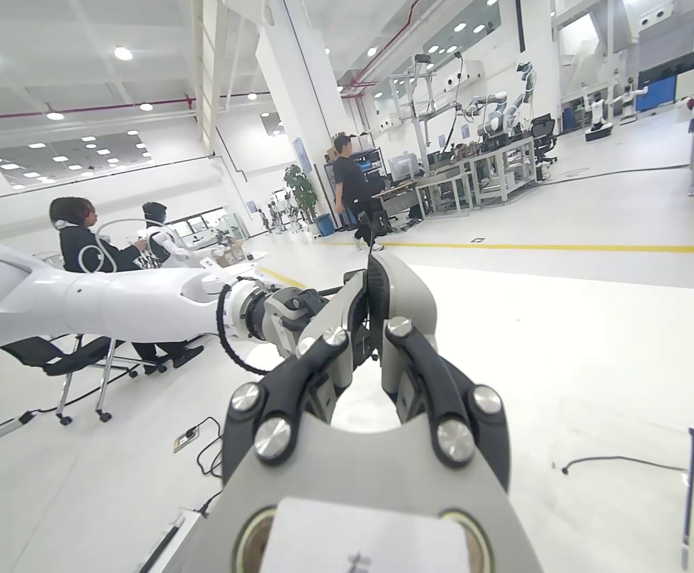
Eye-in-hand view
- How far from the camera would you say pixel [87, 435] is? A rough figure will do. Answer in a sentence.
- Its depth is about 169 cm.
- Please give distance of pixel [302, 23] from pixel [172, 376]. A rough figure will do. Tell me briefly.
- Somewhere around 572 cm.
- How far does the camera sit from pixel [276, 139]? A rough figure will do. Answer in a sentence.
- It's roughly 664 cm from the lens.
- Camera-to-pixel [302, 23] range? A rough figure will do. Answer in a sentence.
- It's roughly 428 cm from the lens.
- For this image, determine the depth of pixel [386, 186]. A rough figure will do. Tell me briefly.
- Looks like 441 cm.
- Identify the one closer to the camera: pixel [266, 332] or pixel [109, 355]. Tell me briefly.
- Going with pixel [266, 332].
